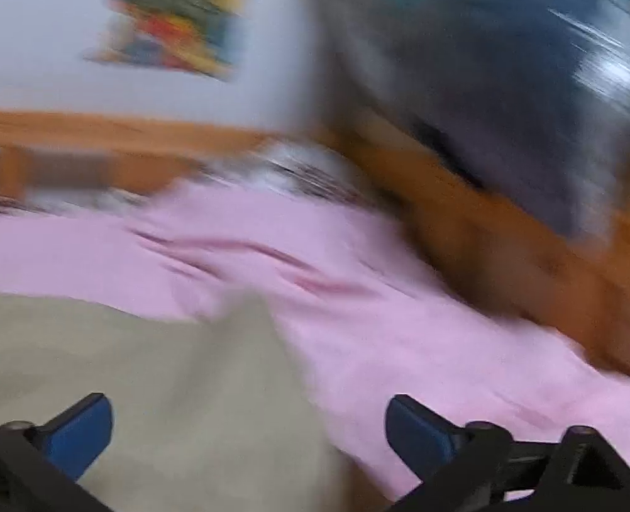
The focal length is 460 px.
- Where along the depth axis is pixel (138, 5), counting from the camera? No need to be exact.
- 63 centimeters.
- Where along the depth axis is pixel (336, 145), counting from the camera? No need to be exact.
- 72 centimeters.
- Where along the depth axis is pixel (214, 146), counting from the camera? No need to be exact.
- 68 centimeters.
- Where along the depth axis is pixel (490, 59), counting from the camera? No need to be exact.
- 34 centimeters.
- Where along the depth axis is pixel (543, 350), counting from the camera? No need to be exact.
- 31 centimeters.
